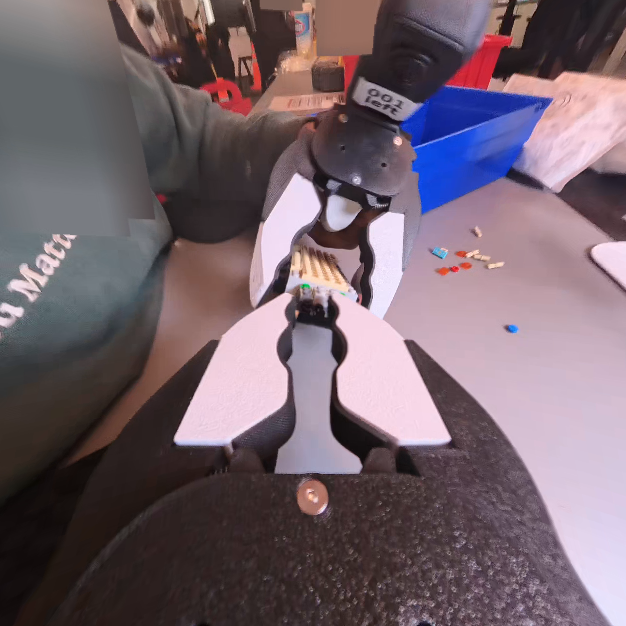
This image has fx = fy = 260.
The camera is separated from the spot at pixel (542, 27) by 2516 millimetres.
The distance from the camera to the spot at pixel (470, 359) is 223 millimetres.
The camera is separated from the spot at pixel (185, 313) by 282 millimetres.
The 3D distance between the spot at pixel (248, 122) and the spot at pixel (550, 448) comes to 399 millimetres.
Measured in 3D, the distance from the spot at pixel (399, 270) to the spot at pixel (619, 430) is 187 millimetres.
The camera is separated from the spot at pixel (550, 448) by 176 millimetres.
